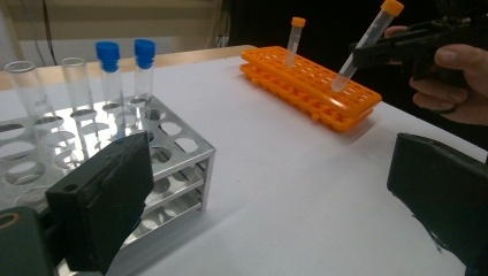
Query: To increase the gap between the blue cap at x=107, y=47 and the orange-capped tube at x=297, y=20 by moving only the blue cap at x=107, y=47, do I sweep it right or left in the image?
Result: left
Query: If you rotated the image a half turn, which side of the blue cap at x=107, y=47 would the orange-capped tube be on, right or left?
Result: left
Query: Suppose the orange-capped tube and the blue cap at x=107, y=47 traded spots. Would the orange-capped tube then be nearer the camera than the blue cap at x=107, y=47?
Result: yes
